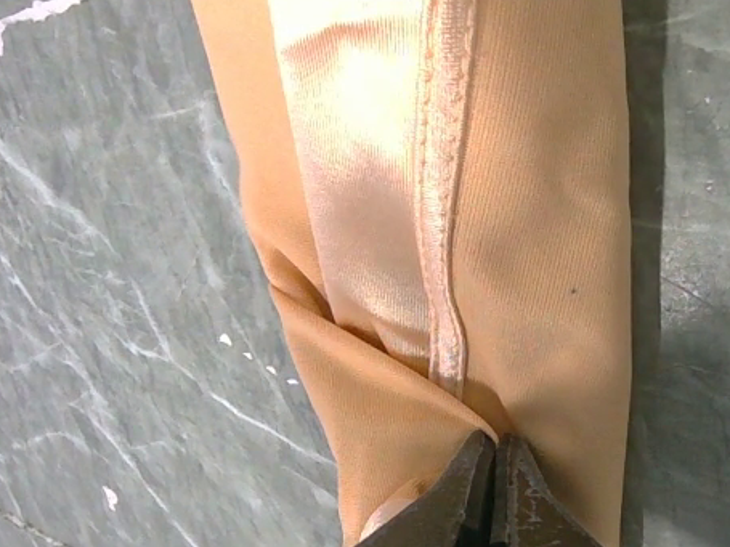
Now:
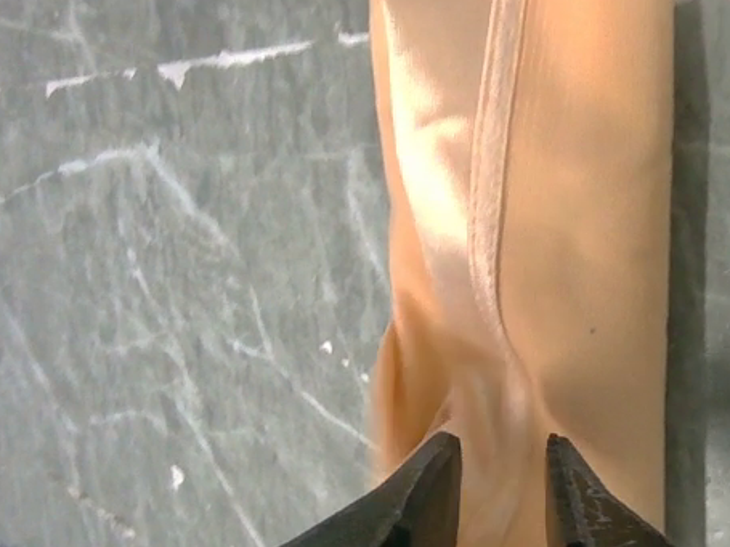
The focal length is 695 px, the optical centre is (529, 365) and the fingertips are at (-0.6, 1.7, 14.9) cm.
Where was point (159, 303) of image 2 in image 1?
[46, 312]
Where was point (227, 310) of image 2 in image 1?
[114, 310]
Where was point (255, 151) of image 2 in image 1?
[99, 119]
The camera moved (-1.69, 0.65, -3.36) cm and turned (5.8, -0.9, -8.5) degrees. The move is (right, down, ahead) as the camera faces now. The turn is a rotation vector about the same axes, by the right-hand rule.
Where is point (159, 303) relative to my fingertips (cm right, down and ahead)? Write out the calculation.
Same point in image 1: (46, 312)
Lens distortion: small
Corrected for the turn = (46, 312) rotated by (-5.8, 0.9, 8.5) degrees = (73, 314)
Disparity in x = 73 - 159 = -86 px
Pixels from centre = 73 - 529 = -456 px
Depth = (focal length * move right - pixels from centre * move ahead) / disparity = (695 * (-1.69) - (-456) * (-3.36)) / (-86) = (-1174.55 - 1532.16) / (-86) = -2706.71 / (-86) = 31.5 cm
Right of the camera = (x - centre x) * depth / focal length = (159 - 529) * 31.5 / 695 = -16.8 cm
Down from the camera = (y - centre y) * depth / focal length = (303 - 365) * 31.5 / 695 = -2.8 cm
From the fingertips = (right, down, depth) - fingertips = (-16.8, -2.8, 31.5) - (-0.6, 1.7, 14.9) = (-16.2, -4.5, 16.6) cm
Is that point where the fingertips would close? no
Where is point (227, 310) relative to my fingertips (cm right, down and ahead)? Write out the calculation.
Same point in image 1: (114, 310)
Lens distortion: small
Corrected for the turn = (114, 310) rotated by (-5.8, 0.9, 8.5) degrees = (139, 321)
Disparity in x = 139 - 227 = -88 px
Pixels from centre = 139 - 529 = -390 px
Depth = (focal length * move right - pixels from centre * move ahead) / disparity = (695 * (-1.69) - (-390) * (-3.36)) / (-88) = (-1174.55 - 1310.4) / (-88) = -2484.95 / (-88) = 28.2 cm
Right of the camera = (x - centre x) * depth / focal length = (227 - 529) * 28.2 / 695 = -12.3 cm
Down from the camera = (y - centre y) * depth / focal length = (310 - 365) * 28.2 / 695 = -2.2 cm
From the fingertips = (right, down, depth) - fingertips = (-12.3, -2.2, 28.2) - (-0.6, 1.7, 14.9) = (-11.7, -3.9, 13.3) cm
Is that point where the fingertips would close? no
